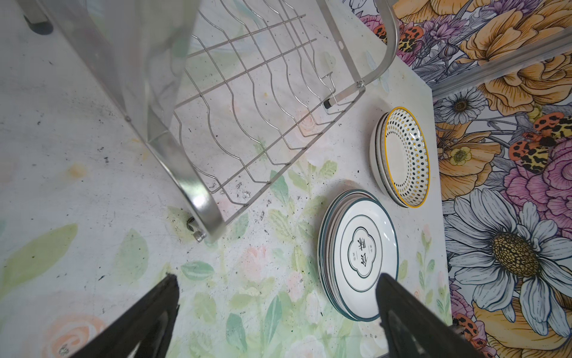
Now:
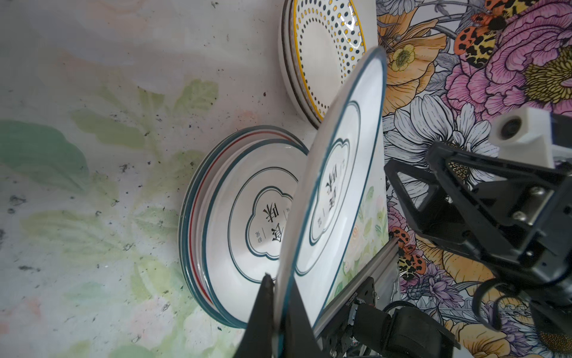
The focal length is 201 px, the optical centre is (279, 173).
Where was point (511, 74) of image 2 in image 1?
[569, 183]
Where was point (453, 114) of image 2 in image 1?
[515, 209]
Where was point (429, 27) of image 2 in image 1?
[483, 136]
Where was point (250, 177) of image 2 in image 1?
[352, 217]
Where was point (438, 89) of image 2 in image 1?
[497, 186]
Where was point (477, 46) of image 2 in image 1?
[531, 156]
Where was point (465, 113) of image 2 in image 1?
[528, 210]
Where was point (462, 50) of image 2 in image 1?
[517, 157]
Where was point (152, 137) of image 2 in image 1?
[309, 185]
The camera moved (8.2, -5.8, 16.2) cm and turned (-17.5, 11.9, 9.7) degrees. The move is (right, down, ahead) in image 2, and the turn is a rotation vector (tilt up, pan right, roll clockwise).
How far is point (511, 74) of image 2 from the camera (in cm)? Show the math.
Same point in image 1: (569, 183)
Lens distortion: small, but non-square pixels can throw off triangulation
Depth by eye ≈ 43.1 cm
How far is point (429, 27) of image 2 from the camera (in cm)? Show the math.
Same point in image 1: (483, 136)
Lens distortion: small, but non-square pixels can throw off triangulation
Depth by eye ≈ 51.8 cm
